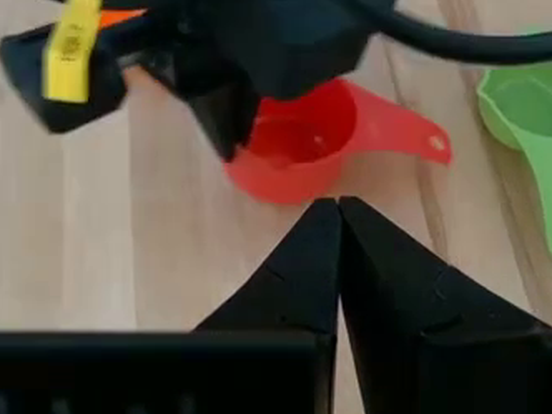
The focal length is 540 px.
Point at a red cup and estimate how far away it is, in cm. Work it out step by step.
Location: (341, 122)
Endpoints: (225, 166), (416, 115)
Apparent size = sqrt((416 - 225)**2 + (166 - 115)**2) = 198 px
Actual size ~ 11.5 cm
Distance from the camera = focal length * actual size / apparent size = 540 * 11.5 / 198 = 31.4 cm
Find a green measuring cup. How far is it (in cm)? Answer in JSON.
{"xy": [541, 98], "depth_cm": 35.7}
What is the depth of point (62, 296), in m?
0.336
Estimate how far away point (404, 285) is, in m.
0.069
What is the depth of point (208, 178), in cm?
35.9
